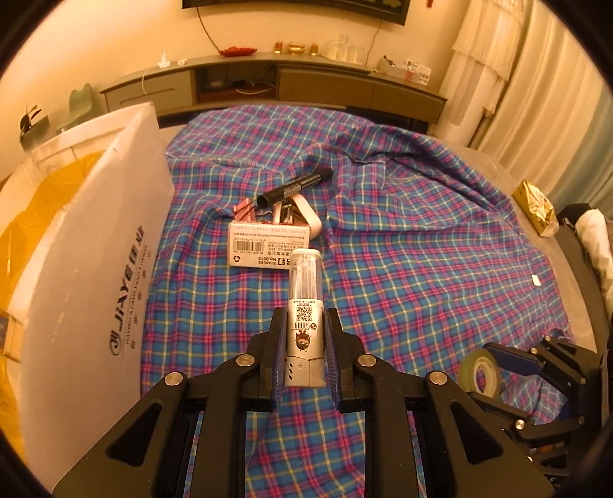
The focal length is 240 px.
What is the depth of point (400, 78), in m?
1.214
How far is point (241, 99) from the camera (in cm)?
113.5
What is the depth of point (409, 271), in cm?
22.1
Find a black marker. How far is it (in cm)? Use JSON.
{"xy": [264, 201], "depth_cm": 20.5}
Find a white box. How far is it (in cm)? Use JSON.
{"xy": [254, 244], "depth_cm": 19.4}
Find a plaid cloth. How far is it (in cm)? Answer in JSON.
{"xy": [431, 263], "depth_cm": 23.2}
